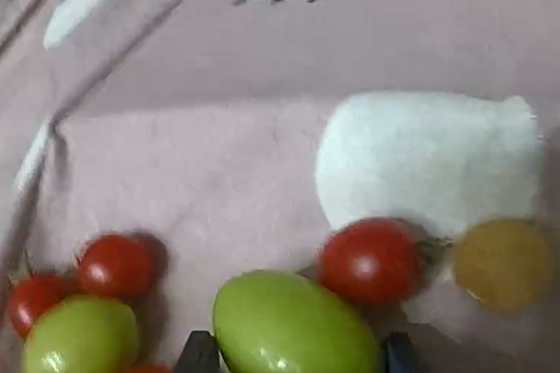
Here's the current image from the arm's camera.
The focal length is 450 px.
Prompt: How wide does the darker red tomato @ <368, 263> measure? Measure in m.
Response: 0.028 meters.

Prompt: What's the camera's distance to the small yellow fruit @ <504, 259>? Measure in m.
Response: 0.107 meters.

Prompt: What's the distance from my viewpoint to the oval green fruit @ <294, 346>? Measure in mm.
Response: 102 millimeters.

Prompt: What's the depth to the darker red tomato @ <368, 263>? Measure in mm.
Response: 118 millimeters.

